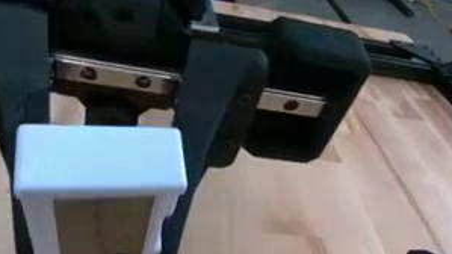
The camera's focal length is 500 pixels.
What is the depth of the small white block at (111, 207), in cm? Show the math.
True size ≈ 3.1 cm
Edges: (23, 207), (174, 207)
Size in pixels = 174 - 23 = 151 px
Distance = focal length · true size / size in pixels = 500 · 3.1 / 151 = 10.3 cm
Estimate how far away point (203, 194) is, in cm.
34.9
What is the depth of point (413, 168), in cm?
44.0
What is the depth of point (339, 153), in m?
0.433
